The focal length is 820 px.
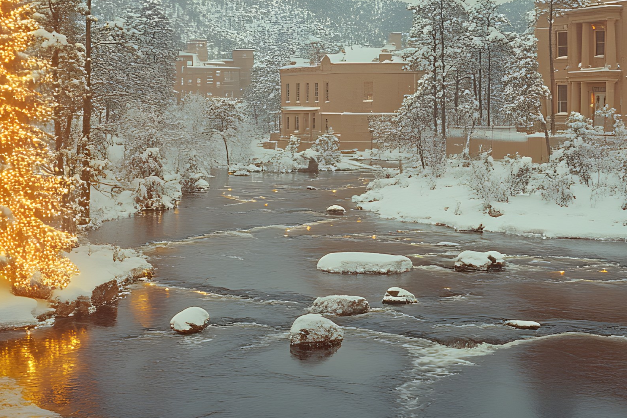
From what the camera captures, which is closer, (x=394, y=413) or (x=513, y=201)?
(x=394, y=413)

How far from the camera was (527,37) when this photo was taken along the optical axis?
207ft

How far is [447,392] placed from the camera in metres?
16.0

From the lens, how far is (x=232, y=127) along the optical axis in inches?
3080

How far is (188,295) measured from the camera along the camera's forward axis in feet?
79.2

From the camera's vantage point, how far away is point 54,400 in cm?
1553

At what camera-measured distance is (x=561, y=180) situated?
1546 inches

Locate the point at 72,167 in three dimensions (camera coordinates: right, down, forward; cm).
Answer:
(-905, -158, 3070)

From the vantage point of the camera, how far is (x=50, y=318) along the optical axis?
21.6 meters

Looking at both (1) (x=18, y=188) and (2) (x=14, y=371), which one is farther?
(1) (x=18, y=188)

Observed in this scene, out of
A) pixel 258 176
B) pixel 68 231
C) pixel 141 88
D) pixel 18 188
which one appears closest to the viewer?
pixel 18 188

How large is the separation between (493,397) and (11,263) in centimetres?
1300

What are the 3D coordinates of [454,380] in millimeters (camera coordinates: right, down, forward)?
(2816, 3424, 16632)

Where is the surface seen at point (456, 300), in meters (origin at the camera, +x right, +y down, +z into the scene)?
(3.98, 2.55, 23.21)

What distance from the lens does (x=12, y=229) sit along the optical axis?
69.5 feet

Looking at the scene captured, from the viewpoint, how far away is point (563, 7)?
50790 millimetres

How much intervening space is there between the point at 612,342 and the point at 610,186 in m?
23.7

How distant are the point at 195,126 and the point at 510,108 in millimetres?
34138

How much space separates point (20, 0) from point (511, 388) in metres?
15.8

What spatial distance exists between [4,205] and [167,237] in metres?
14.1

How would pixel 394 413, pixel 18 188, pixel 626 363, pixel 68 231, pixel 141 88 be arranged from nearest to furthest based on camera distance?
pixel 394 413
pixel 626 363
pixel 18 188
pixel 68 231
pixel 141 88

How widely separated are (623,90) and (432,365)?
40949mm

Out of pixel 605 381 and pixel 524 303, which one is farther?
pixel 524 303
